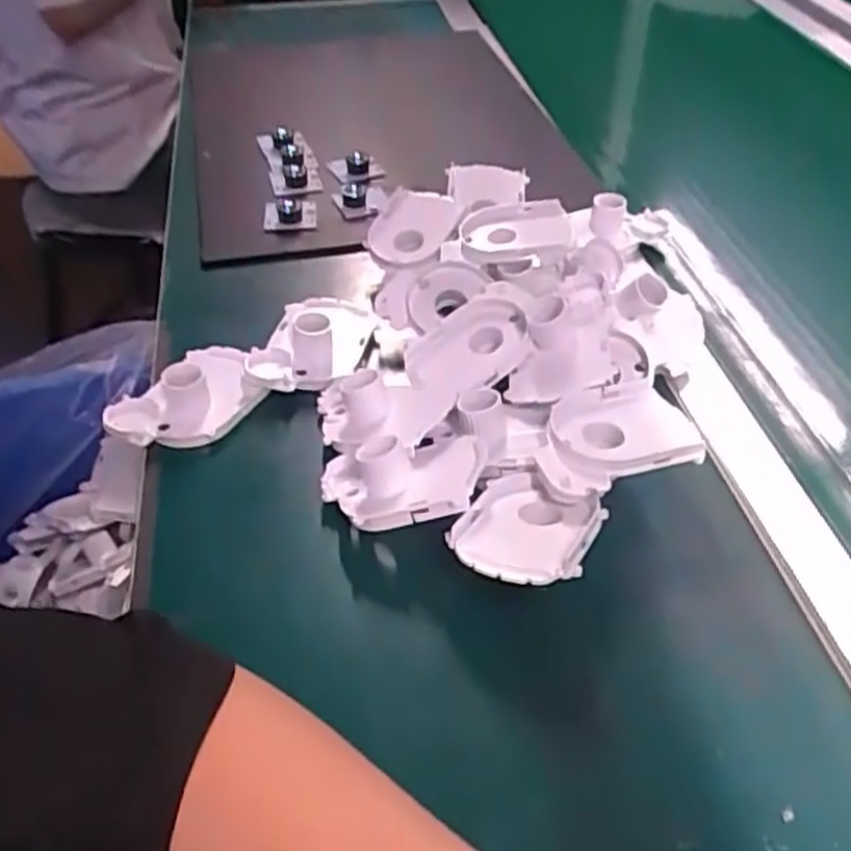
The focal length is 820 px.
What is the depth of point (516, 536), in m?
0.42
